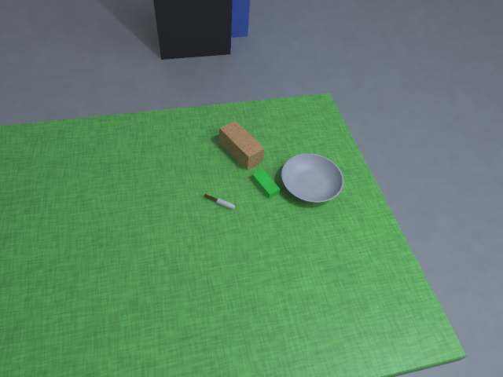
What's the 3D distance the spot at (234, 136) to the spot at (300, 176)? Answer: 16.6 centimetres
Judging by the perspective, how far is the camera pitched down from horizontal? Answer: 53 degrees
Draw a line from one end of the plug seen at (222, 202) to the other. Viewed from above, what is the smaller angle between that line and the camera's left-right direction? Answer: 24 degrees
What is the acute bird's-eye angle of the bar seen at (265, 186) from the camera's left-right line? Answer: 56 degrees
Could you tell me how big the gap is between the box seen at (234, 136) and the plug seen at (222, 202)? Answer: 9.7 centimetres
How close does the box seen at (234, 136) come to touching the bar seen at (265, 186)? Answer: 2.3 centimetres
